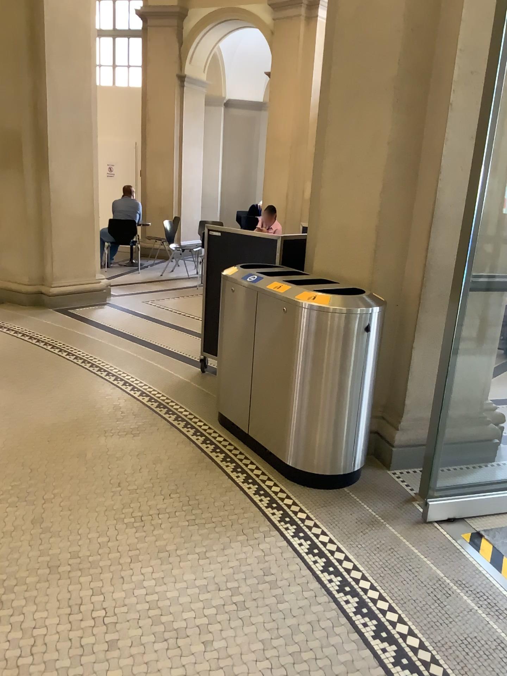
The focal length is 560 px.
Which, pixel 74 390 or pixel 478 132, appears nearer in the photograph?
pixel 478 132

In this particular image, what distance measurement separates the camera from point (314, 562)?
2.36m

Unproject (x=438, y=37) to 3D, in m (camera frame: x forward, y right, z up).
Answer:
(2.82, 0.92, 1.50)

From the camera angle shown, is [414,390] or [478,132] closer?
[478,132]

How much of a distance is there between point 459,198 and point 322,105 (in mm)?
1177

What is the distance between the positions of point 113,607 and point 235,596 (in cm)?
45

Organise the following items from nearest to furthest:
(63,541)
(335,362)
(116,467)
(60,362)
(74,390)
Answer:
(63,541), (335,362), (116,467), (74,390), (60,362)

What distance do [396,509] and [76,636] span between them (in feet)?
5.18

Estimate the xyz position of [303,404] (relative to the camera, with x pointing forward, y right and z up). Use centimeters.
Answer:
(284, 25, -34)

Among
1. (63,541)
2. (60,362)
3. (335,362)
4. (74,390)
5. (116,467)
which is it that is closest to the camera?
(63,541)

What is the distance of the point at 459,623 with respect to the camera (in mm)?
2086

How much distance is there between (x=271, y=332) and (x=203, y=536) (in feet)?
3.50

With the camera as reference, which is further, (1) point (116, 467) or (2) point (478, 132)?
(1) point (116, 467)

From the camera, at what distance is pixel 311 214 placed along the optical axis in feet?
11.7

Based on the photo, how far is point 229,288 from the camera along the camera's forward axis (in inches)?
130

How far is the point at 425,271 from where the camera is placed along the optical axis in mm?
3006

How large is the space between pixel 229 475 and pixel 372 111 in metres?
2.12

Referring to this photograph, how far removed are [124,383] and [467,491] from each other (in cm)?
250

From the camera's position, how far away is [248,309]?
3125 millimetres

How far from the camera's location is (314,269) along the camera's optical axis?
11.7 ft

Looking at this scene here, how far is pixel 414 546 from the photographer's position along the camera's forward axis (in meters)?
2.51

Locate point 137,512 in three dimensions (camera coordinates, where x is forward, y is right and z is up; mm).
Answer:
(2635, -549, -826)

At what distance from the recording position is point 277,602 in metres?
2.13
